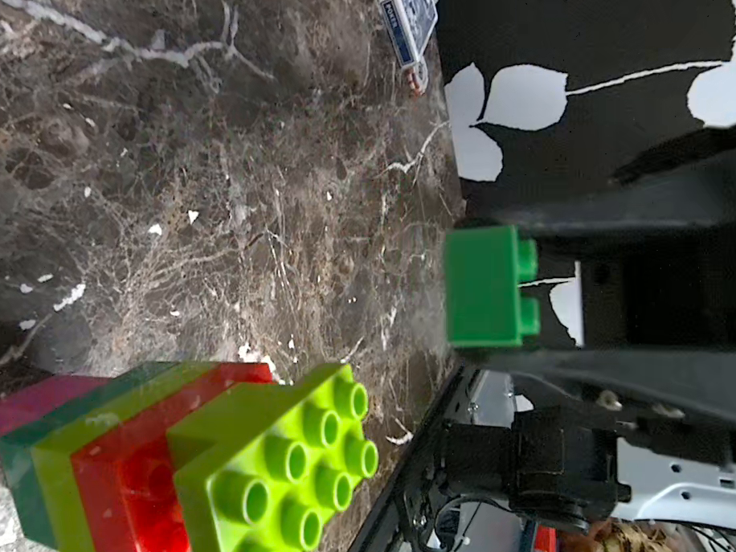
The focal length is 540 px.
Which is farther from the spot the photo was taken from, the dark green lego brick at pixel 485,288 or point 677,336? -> Point 677,336.
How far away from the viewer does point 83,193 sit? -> About 21.4 cm.
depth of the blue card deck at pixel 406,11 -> About 52.7 cm.
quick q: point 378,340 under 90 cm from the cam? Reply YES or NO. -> YES.
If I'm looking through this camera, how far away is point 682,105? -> About 68.5 cm.
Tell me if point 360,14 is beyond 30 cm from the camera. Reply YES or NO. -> YES.
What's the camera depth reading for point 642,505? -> About 45.9 cm.
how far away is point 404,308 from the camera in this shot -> About 52.1 cm.
